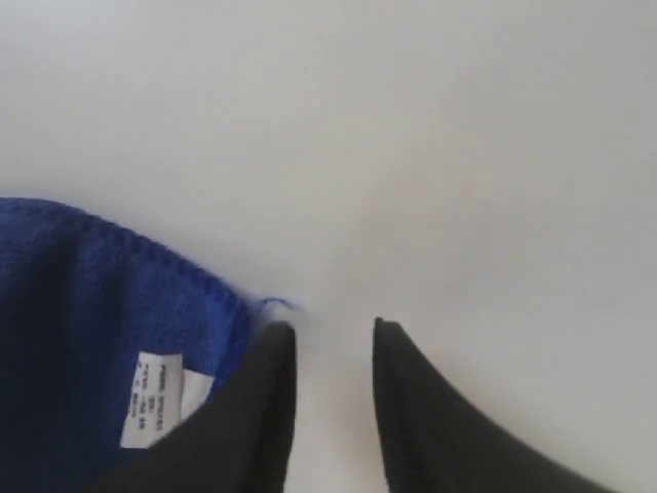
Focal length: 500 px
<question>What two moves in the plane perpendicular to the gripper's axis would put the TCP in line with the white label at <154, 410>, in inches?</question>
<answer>2.0 left / 1.1 down</answer>
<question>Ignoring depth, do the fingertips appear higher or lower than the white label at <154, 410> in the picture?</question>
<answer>higher</answer>
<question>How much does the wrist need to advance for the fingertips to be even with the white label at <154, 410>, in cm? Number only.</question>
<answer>1.6</answer>
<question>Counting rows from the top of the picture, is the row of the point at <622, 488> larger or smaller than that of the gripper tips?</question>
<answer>larger</answer>
